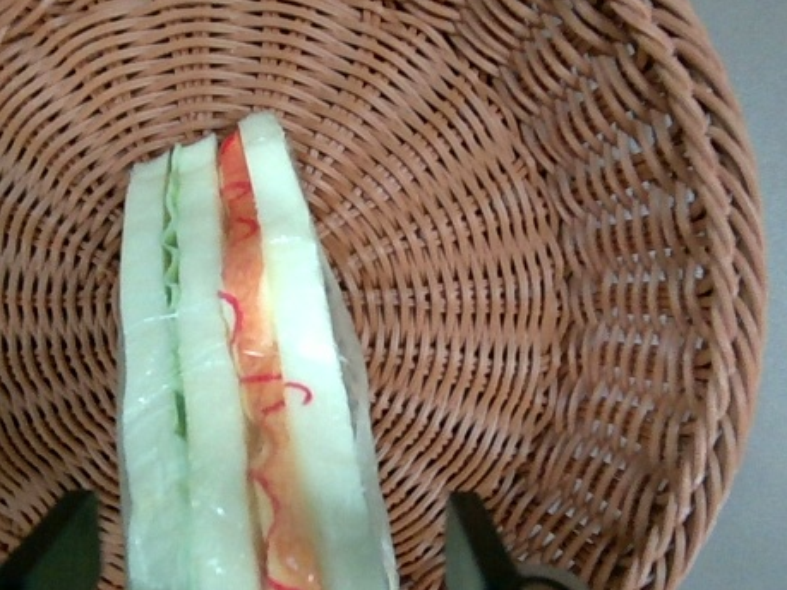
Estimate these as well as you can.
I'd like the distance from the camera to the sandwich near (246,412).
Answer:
The sandwich near (246,412) is at a depth of 140 millimetres.
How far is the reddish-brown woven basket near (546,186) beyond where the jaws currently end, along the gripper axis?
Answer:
The along-axis distance from the fingertips to the reddish-brown woven basket near (546,186) works out to 63 millimetres.
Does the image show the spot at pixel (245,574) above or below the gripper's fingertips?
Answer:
In the image, the spot at pixel (245,574) is below the gripper's fingertips.
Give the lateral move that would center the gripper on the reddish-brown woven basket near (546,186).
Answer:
The arm's lateral step to align the jaws with the reddish-brown woven basket near (546,186) is 83 millimetres to the right.
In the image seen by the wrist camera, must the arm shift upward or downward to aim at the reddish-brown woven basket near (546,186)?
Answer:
Per the wrist feed, pointing the jaws at the reddish-brown woven basket near (546,186) needs a move up.
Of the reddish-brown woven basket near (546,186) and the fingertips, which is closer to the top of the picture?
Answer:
The reddish-brown woven basket near (546,186) is closer to the top edge than the fingertips.
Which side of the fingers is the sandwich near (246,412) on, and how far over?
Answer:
The side-to-side move that centers the gripper on the sandwich near (246,412) is 5 millimetres to the left.
